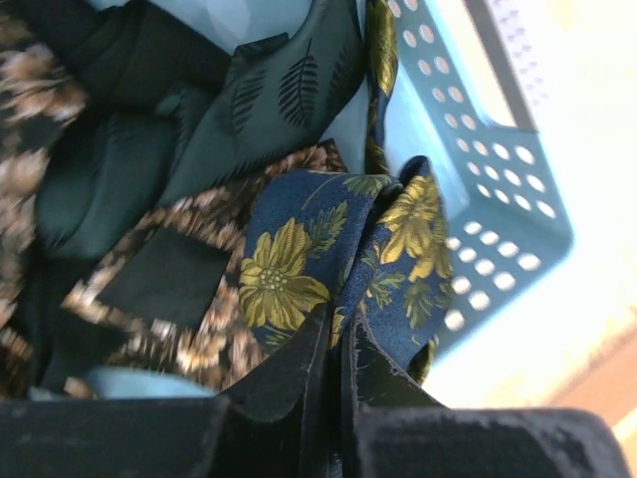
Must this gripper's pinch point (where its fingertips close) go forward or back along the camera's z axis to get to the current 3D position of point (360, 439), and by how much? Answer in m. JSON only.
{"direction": "back", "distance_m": 0.117}

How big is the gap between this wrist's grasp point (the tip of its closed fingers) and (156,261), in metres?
0.075

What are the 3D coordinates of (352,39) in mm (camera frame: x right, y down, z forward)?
(15, -84, 181)

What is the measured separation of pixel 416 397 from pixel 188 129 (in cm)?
12.6

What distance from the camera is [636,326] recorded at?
0.325m

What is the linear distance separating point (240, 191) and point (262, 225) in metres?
0.025

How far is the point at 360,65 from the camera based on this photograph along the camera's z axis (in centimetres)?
19.3

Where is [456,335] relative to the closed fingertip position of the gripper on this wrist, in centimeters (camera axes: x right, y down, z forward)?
(5.4, 1.8, 3.9)

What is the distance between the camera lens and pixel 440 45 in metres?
0.171

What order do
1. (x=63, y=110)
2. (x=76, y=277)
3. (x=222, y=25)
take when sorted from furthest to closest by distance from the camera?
(x=222, y=25) → (x=76, y=277) → (x=63, y=110)

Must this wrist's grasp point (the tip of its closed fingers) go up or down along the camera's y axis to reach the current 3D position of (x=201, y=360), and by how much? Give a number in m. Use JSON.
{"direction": "down", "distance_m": 0.031}

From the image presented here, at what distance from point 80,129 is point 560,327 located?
1.055ft

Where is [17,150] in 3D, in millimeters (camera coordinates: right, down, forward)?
(-90, -27, 138)

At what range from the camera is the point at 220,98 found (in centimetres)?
16.4

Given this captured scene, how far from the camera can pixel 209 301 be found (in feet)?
0.629

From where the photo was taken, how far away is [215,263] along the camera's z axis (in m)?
0.185

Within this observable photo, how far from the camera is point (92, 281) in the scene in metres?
0.168

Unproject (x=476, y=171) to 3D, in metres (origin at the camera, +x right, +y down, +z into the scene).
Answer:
(0.081, -0.035, 0.214)

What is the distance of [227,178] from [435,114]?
0.112m

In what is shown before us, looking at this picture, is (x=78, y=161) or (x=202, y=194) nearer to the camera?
(x=78, y=161)

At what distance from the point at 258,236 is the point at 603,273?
27.3 centimetres

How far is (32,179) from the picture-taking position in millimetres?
141

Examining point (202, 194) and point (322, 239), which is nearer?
point (322, 239)

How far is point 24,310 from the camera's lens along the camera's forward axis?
6.75 inches

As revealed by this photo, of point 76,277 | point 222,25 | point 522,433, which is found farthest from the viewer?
point 222,25

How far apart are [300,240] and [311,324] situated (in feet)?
0.120

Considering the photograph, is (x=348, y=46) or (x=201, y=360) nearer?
(x=348, y=46)
